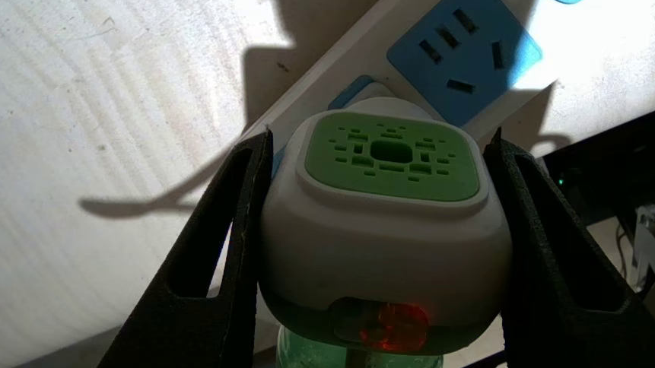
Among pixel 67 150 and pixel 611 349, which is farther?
pixel 67 150

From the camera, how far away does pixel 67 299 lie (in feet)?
0.876

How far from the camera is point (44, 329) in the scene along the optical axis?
28.1cm

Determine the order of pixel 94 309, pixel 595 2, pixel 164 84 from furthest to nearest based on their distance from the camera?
pixel 94 309, pixel 164 84, pixel 595 2

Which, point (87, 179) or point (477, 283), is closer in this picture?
point (477, 283)

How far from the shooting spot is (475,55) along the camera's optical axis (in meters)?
0.139

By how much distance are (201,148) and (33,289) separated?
0.438ft

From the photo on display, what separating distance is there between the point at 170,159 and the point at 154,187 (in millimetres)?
18

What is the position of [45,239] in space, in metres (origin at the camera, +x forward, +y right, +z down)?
(0.247, -0.140, 0.027)

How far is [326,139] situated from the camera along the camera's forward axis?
0.095 metres

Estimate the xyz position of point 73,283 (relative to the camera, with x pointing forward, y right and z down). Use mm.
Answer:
(261, -132, 51)

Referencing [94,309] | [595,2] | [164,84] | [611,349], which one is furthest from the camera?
[94,309]

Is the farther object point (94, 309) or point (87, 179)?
point (94, 309)

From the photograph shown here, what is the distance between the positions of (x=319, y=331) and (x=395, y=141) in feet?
0.122

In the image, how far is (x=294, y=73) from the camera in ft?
0.641

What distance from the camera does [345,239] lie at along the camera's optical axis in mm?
80

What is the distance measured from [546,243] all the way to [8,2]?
20.9 centimetres

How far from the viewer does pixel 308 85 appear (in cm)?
14.9

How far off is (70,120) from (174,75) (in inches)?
2.11

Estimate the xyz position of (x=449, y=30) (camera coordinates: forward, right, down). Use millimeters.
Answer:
(137, 34, -43)

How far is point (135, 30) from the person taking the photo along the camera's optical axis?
0.628ft

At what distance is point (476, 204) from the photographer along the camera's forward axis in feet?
0.272

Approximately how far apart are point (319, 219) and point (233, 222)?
16mm
